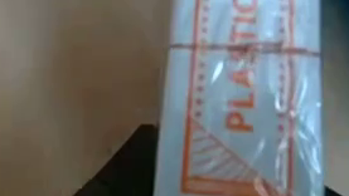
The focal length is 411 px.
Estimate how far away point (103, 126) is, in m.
0.121
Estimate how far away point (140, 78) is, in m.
0.127
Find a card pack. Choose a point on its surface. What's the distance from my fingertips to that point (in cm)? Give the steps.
Where the fingertips would meet: pixel (192, 143), depth ≈ 10.9 cm
Card pack: pixel (246, 46), depth ≈ 6.2 cm
Forward = object depth - fingertip depth = 6.2 - 10.9 = -4.7 cm
Right of the fingertips ≈ 0.4 cm
Down from the fingertips ≈ -2.3 cm
Distance = √(forward² + right² + down²) = √((-4.7)² + 0.4² + (-2.3)²) = 5.2 cm
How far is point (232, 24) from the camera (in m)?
0.064
